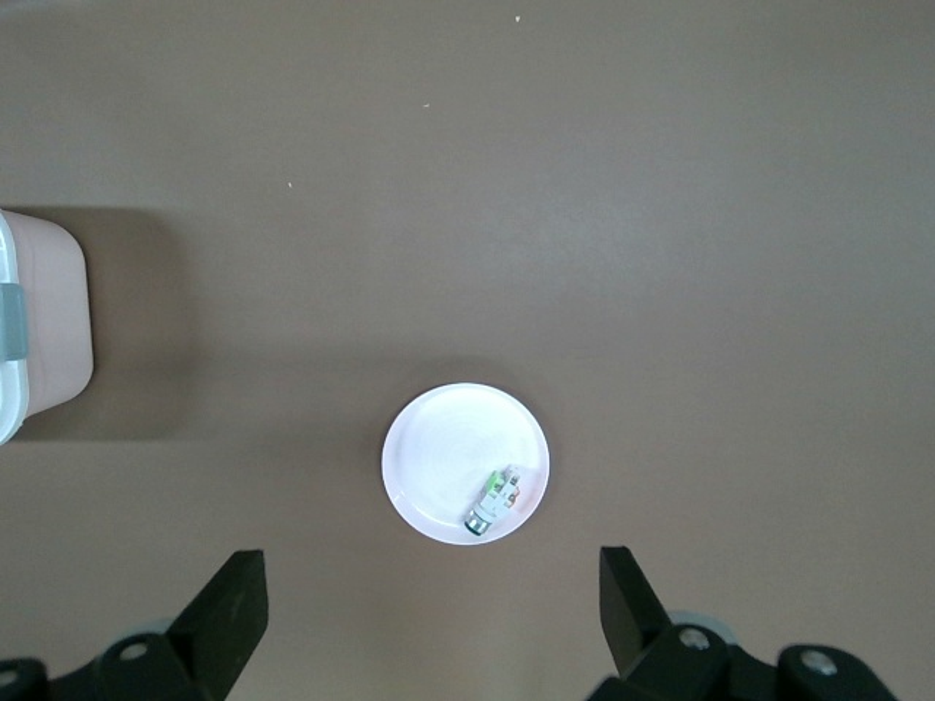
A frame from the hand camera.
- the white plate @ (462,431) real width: 18 centimetres.
